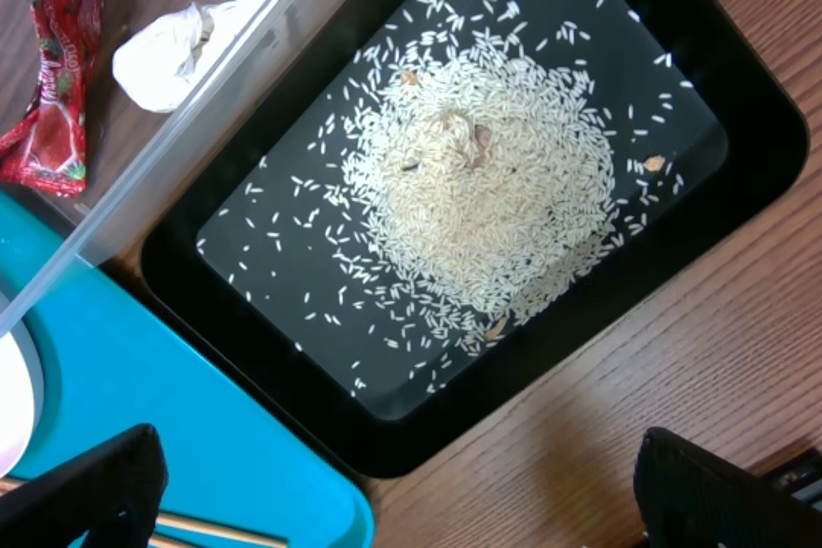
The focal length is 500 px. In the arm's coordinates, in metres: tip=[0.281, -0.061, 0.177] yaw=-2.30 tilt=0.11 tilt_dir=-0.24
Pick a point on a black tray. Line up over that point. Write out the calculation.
Black tray: pixel (731, 139)
Going straight down, the gripper lands at: (417, 227)
Gap right in the image ≈ 0.154 m
Gap up in the image ≈ 0.048 m
Image right, in the arm's axes = (cos(yaw), sin(yaw)) = (cos(-2.30), sin(-2.30)) = (-0.666, -0.746)
Image up, in the arm's axes = (-sin(yaw), cos(yaw)) = (0.746, -0.666)
Move = gap right × image right + gap up × image up = 0.154 × (-0.666, -0.746) + 0.048 × (0.746, -0.666) = (-0.067, -0.147) m
Goal = tip + move = (0.281, -0.061) + (-0.067, -0.147) = (0.214, -0.208) m
Distance to move = √((-0.067)² + (-0.147)²) = 0.162 m
Already lined up (within 0.02 m)? 0.162 ≥ 0.02, so no
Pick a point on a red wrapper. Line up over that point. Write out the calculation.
Red wrapper: pixel (34, 159)
Going straight down, the gripper lands at: (417, 227)
Gap right in the image ≈ -0.207 m
Gap up in the image ≈ 0.035 m
Image right, in the arm's axes = (cos(yaw), sin(yaw)) = (cos(-2.30), sin(-2.30)) = (-0.666, -0.746)
Image up, in the arm's axes = (-sin(yaw), cos(yaw)) = (0.746, -0.666)
Move = gap right × image right + gap up × image up = -0.207 × (-0.666, -0.746) + 0.035 × (0.746, -0.666) = (0.164, 0.131) m
Goal = tip + move = (0.281, -0.061) + (0.164, 0.131) = (0.445, 0.070) m
Distance to move = √(0.164² + 0.131²) = 0.210 m
Already lined up (within 0.02 m)? 0.210 ≥ 0.02, so no
